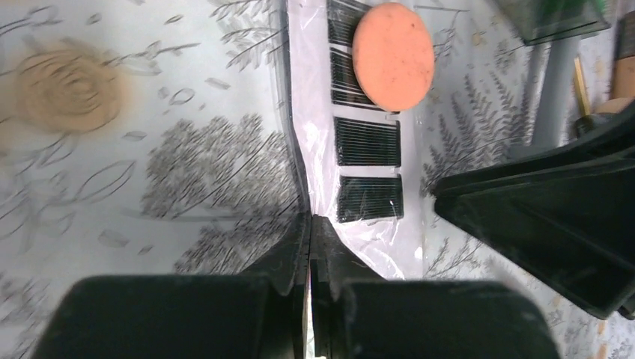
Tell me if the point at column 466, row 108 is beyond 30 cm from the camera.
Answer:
no
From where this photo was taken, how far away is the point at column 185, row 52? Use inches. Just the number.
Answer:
5
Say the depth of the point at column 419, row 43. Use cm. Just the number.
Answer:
17
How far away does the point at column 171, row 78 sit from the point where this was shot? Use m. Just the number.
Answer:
0.12
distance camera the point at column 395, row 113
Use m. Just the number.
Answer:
0.18
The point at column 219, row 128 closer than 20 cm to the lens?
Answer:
yes
